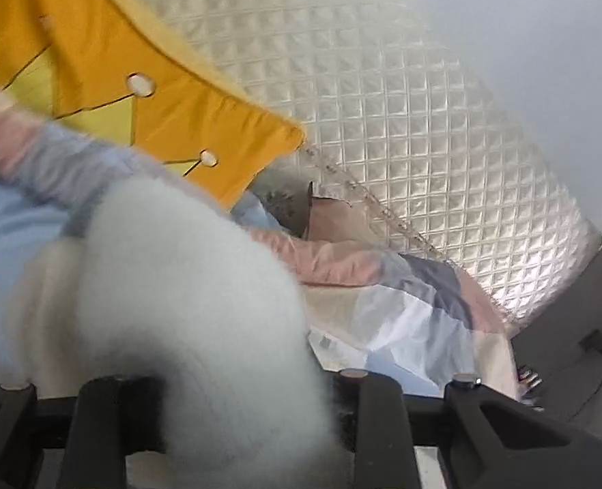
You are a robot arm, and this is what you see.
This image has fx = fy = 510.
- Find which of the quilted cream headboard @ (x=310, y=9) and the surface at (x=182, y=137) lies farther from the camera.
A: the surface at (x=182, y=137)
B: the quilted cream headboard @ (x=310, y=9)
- B
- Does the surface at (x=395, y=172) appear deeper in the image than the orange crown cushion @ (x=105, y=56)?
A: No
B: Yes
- B
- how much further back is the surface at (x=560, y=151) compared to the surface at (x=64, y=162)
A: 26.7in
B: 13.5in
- A
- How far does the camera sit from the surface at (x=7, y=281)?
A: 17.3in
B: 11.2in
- A
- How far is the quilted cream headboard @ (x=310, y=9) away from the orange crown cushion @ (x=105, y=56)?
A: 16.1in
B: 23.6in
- A
